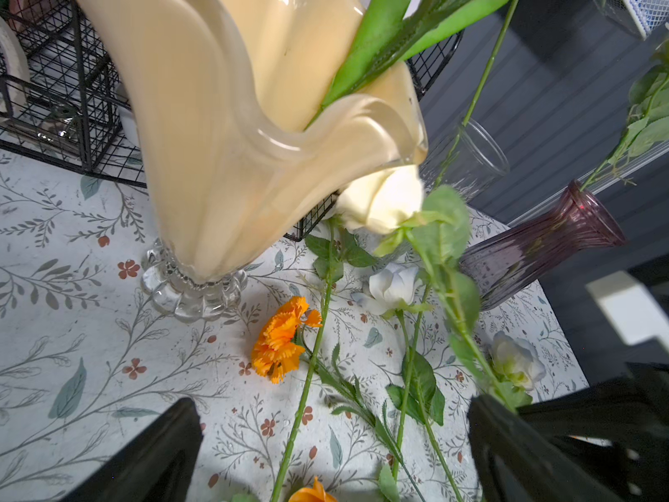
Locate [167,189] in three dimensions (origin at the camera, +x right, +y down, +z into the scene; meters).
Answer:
(-0.081, -0.028, 0.135)

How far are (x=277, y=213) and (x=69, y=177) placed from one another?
23.7cm

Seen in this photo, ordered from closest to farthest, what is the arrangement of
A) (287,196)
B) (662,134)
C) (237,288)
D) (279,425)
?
(287,196)
(279,425)
(237,288)
(662,134)

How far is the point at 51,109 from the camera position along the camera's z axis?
25.0cm

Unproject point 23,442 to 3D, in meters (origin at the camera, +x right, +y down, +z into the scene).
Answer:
(-0.187, 0.107, 0.166)

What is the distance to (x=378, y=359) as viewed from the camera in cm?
33.3

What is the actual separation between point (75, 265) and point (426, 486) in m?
0.374

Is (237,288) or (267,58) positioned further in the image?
(237,288)

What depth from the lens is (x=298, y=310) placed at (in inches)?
9.79

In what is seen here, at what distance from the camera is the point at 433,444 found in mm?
311

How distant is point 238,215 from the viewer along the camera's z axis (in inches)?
5.34

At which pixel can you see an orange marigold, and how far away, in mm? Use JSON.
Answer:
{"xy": [282, 337], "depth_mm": 244}

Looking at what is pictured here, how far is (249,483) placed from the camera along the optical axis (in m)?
0.213

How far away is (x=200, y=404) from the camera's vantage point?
221mm

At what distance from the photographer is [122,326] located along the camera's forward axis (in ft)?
0.716

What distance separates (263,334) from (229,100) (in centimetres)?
20.1

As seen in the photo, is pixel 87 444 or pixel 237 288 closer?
pixel 87 444

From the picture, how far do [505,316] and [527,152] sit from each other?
0.344m
